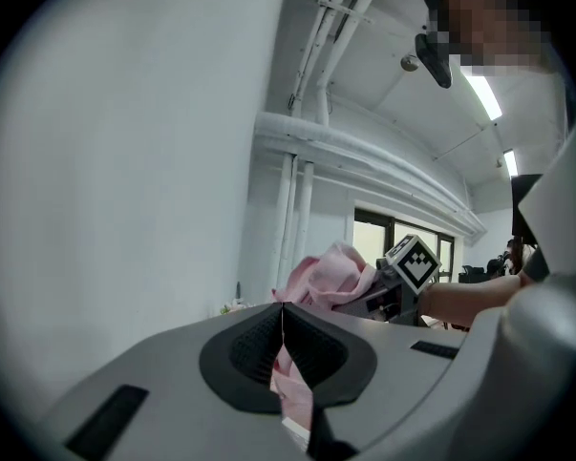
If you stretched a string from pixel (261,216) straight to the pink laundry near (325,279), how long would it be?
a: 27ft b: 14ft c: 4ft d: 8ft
c

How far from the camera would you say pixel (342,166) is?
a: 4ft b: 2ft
a

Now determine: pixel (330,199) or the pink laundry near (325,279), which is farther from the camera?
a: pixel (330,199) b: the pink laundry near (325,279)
a

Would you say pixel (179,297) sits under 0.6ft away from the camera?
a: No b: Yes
a

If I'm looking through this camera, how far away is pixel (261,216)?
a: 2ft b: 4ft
b

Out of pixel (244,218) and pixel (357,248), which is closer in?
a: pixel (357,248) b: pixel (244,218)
b

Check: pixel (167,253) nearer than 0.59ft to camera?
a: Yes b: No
b

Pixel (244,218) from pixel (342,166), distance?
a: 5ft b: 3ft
b

